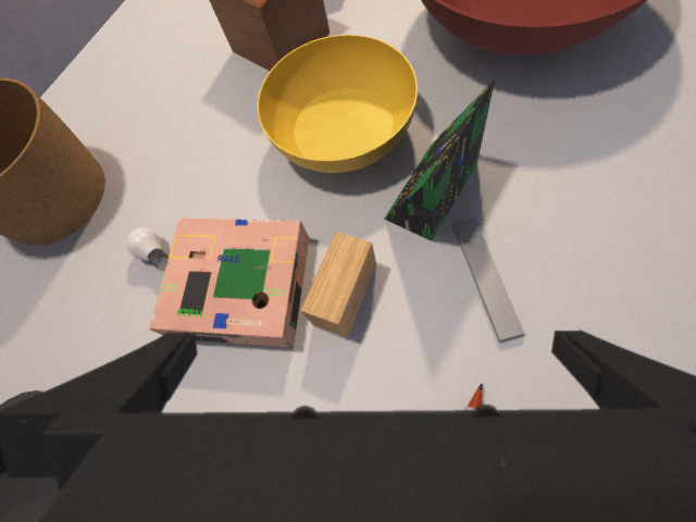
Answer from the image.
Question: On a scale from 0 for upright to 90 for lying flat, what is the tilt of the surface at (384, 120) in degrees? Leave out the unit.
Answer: 90

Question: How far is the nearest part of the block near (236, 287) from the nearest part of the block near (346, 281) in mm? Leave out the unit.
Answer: 11

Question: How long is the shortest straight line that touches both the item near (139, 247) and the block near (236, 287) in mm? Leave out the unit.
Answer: 8

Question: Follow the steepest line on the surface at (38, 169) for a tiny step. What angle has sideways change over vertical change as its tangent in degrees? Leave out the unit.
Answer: 3

